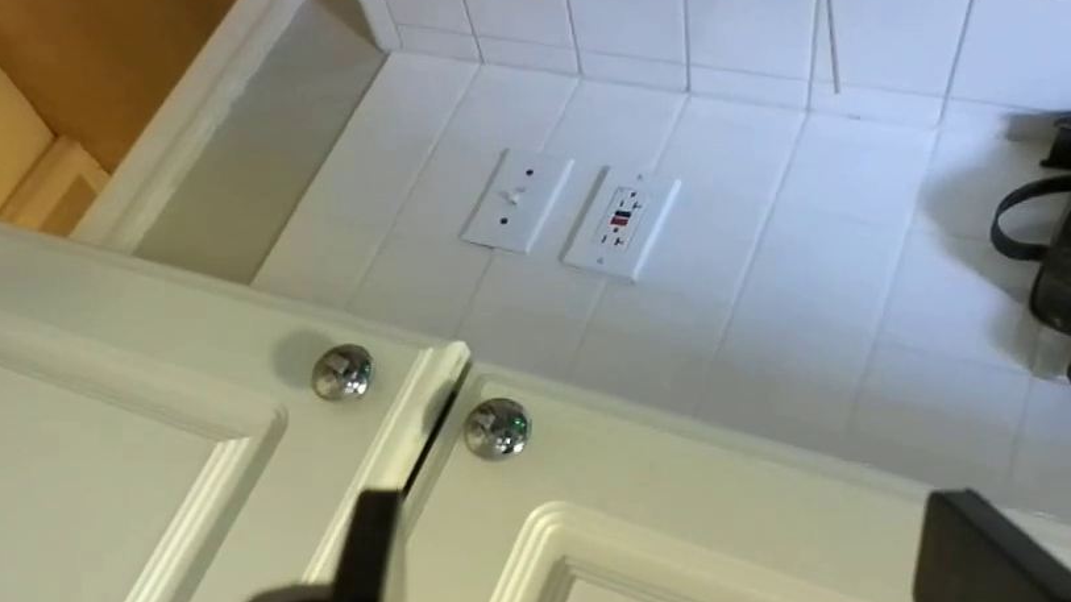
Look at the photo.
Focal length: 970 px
Would a 3 in slot accommodate the outlet located at [630, 207] widthwise?
Yes.
How distant is the outlet located at [630, 207] from the round shiny knob located at [495, 428]? Tell me briefly.
Approximately 19 in.
